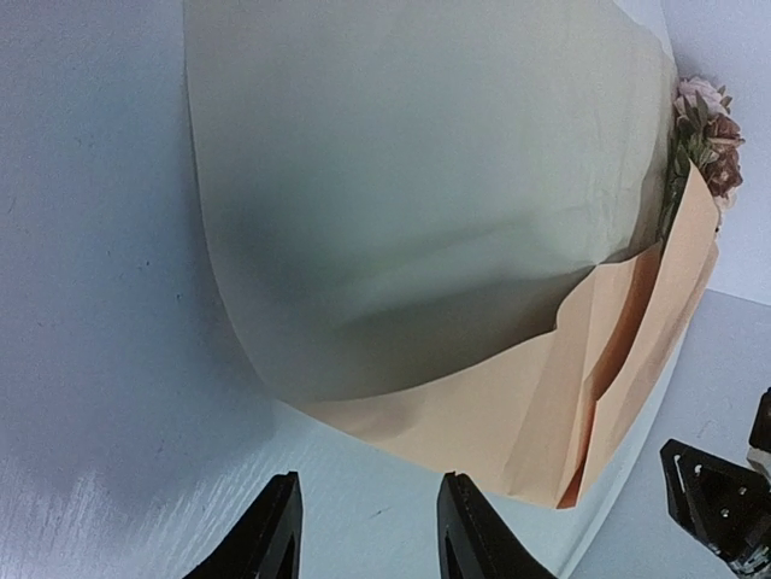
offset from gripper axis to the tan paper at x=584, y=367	right: 0.144 m, down: 0.075 m
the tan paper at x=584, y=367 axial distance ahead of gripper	0.143 m
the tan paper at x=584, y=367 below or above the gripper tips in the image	above
